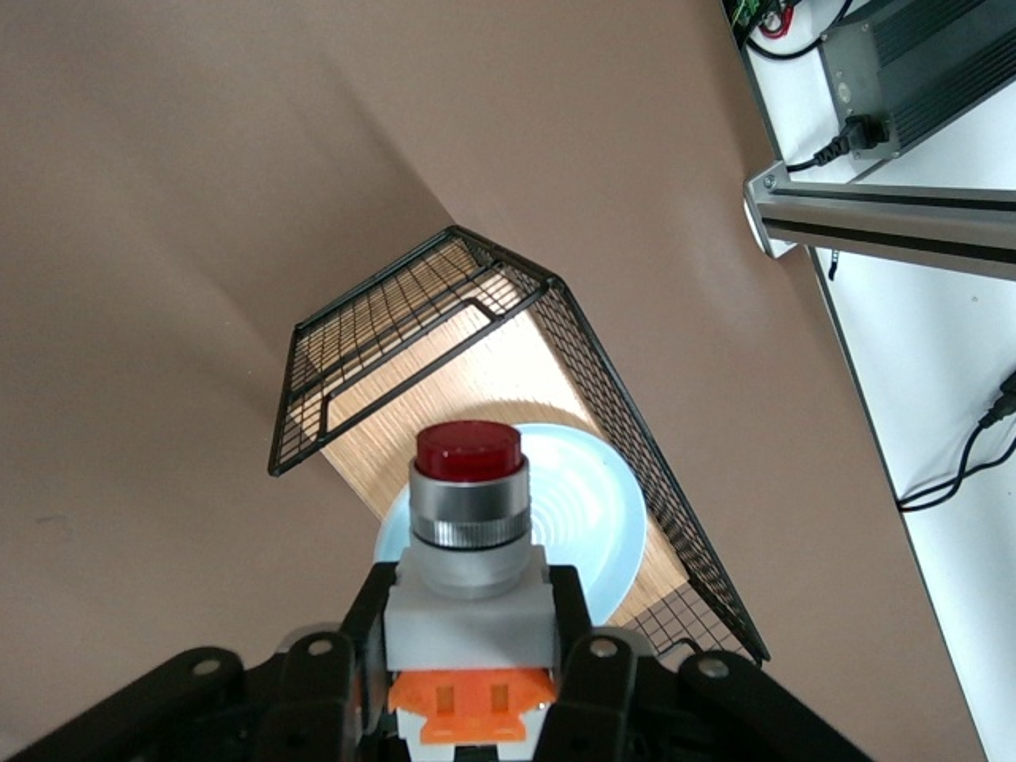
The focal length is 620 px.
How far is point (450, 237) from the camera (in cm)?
49.2
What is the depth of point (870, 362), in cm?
66.7
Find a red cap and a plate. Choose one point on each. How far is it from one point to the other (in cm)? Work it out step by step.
Red cap: at (461, 451), depth ≈ 12.7 cm
Plate: at (588, 499), depth ≈ 42.3 cm
Gap in the image plane ≈ 8.9 cm
Depth gap = 42.3 − 12.7 = 29.6 cm
Distance = √(gap in the image plane² + depth gap²) = √(8.9² + 29.6²) = 30.9 cm
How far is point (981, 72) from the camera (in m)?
0.524
